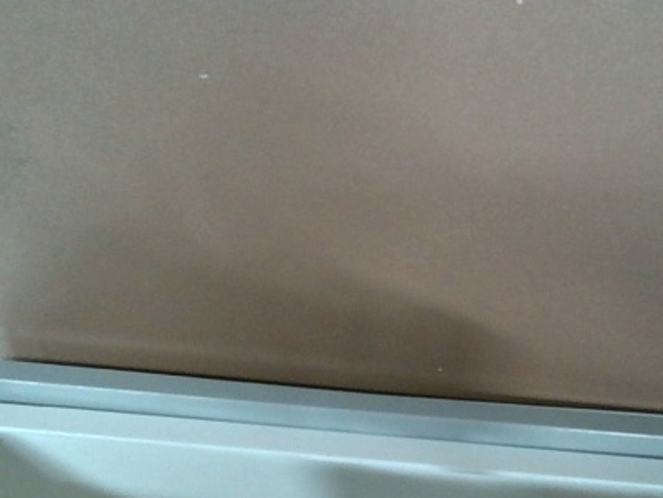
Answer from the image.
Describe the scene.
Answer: A plain brown surface fills most of the view, with a soft dark shadow on its lower part and a few tiny pale specks. Along the bottom runs a pale grey-blue edge or rail, slanting slightly down to the right.
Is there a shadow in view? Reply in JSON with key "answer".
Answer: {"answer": "yes"}
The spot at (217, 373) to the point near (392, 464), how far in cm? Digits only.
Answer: 6.7
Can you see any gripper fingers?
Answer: No, none in view.
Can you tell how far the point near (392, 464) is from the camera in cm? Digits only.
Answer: 17.6
